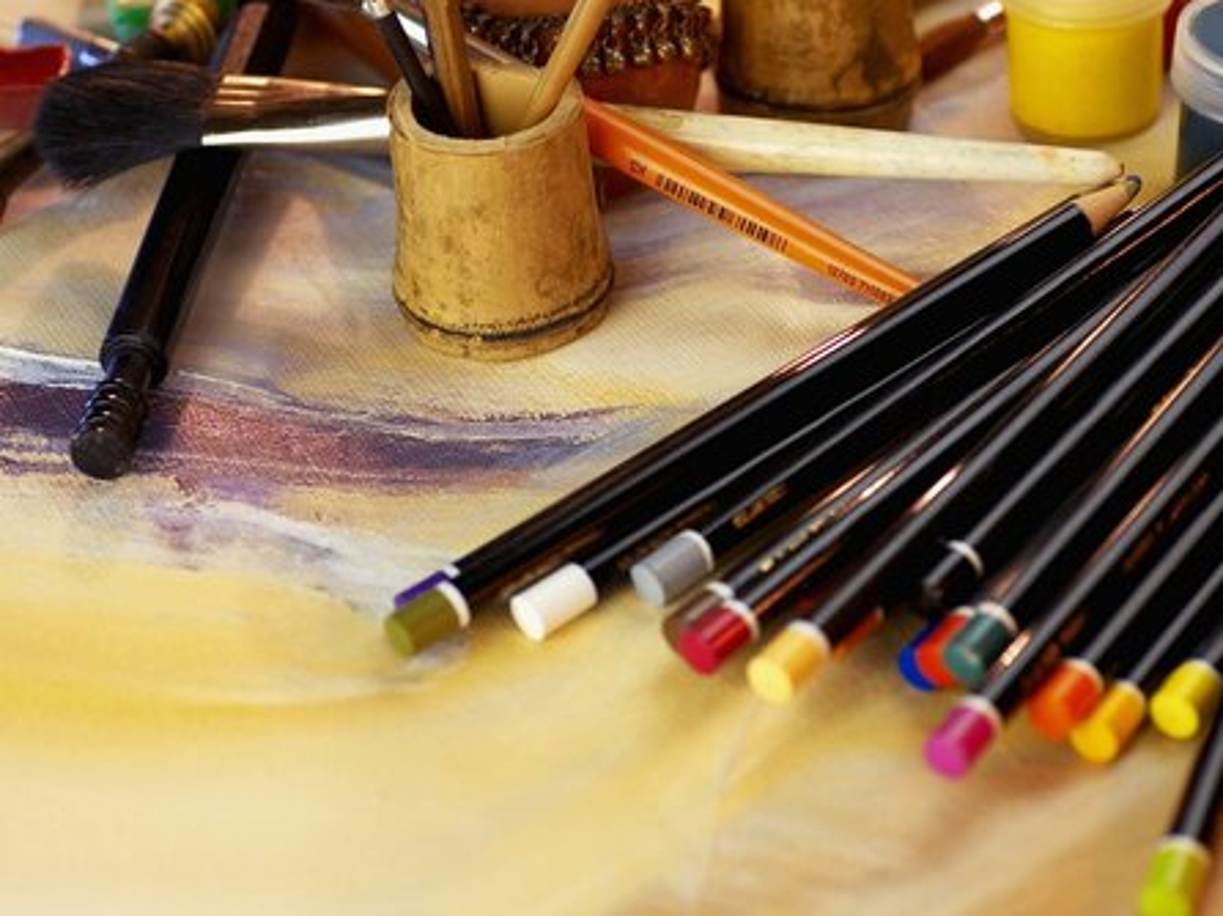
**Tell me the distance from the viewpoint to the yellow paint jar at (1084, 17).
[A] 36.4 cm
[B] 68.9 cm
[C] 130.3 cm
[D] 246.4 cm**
B

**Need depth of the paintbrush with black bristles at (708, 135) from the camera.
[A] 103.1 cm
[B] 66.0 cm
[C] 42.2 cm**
B

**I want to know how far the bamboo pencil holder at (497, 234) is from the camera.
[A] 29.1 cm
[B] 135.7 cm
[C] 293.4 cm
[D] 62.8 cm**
D

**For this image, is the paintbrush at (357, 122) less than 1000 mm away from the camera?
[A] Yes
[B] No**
A

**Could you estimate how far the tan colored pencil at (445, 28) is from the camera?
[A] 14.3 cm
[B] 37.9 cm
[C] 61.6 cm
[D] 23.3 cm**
C

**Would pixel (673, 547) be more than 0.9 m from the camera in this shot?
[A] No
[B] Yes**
A

